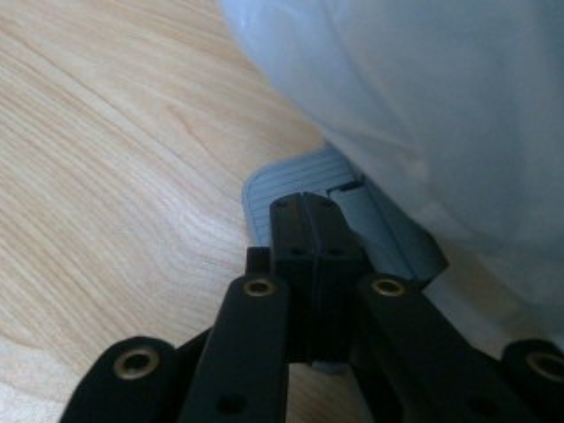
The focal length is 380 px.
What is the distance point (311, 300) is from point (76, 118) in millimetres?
130

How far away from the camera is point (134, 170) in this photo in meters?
0.141

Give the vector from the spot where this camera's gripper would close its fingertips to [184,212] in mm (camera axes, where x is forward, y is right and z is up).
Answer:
(21, -37, 6)

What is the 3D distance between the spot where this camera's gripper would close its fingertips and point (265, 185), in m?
0.020

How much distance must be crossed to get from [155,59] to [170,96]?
1.05 inches

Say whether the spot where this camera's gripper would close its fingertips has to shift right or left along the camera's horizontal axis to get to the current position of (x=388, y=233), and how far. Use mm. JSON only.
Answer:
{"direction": "right", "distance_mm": 24}

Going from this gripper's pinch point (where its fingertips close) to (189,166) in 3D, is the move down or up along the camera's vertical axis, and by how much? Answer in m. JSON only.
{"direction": "up", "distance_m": 0.024}

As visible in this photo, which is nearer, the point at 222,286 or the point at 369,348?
the point at 369,348

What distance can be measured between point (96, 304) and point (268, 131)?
9.1 centimetres

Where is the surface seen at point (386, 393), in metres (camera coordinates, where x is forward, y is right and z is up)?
(0.065, 0.018, -0.031)

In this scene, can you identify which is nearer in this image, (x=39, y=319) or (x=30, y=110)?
(x=39, y=319)

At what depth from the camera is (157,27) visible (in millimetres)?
189

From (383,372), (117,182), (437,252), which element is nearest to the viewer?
(383,372)

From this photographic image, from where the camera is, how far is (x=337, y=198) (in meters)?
0.111

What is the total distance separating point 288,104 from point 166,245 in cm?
8.2

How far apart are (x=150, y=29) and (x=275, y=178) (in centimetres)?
11.9

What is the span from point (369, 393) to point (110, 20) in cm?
20.5

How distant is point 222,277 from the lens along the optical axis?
0.401ft

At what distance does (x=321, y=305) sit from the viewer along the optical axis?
7.8 cm

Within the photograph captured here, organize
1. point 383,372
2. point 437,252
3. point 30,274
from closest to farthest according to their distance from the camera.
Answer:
1. point 383,372
2. point 437,252
3. point 30,274

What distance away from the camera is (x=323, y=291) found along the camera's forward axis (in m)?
0.078

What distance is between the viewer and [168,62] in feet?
0.576

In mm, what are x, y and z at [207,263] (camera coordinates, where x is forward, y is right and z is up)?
(124, -25, -17)

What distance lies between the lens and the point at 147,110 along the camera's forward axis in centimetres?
15.8

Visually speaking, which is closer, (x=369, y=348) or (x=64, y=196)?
(x=369, y=348)

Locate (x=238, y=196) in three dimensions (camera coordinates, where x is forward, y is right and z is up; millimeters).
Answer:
(139, -16, 5)

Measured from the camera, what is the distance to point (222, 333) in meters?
0.059
